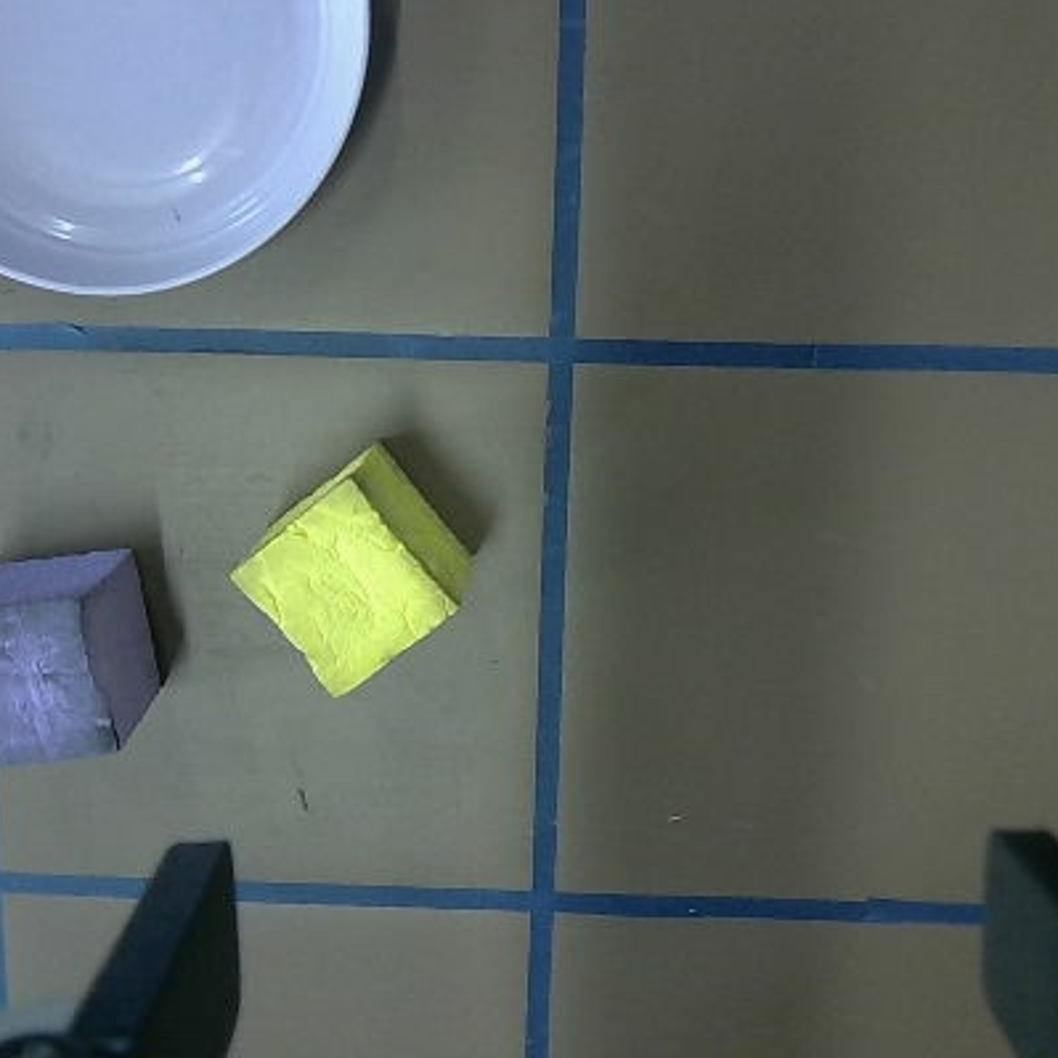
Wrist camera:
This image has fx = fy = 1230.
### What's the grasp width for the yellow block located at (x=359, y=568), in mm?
72mm

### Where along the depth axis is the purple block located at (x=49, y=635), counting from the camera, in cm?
44.5cm

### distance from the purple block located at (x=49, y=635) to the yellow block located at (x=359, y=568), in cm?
11.7cm

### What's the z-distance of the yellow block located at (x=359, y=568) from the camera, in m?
0.436m

